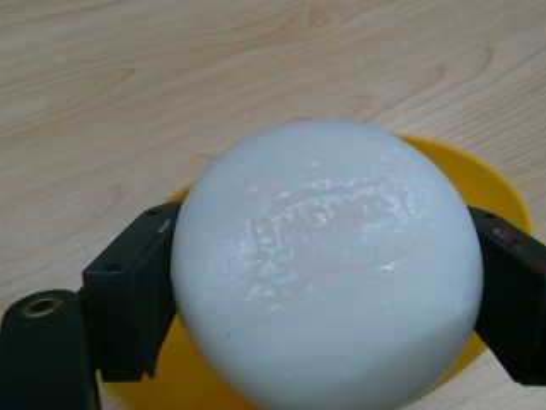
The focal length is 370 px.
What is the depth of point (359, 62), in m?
0.198
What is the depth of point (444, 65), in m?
0.201
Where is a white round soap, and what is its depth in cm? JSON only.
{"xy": [326, 257], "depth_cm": 7.2}
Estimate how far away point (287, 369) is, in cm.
6.7
